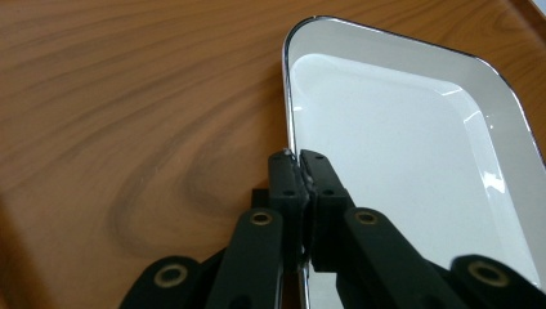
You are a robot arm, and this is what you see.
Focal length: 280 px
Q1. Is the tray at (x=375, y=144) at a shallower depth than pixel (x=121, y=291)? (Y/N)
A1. N

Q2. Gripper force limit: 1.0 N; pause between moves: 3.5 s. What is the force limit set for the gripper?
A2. 1.0 N

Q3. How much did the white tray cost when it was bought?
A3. I can't tell its price from a photo.

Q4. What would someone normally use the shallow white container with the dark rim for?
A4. A tray like that is normally used for holding or carrying things, such as food or small items.

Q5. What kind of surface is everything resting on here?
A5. It's a brown surface with a visible wood grain.

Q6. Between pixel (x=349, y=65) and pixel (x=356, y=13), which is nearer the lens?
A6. Pixel (x=349, y=65)

